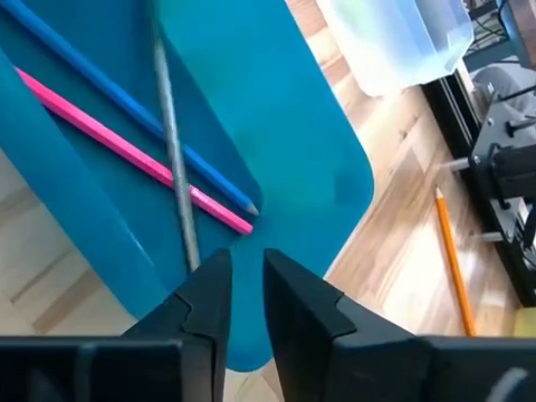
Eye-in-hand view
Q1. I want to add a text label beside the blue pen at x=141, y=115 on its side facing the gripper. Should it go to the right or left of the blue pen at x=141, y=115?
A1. right

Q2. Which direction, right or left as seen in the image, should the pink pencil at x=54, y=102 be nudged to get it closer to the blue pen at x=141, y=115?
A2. right

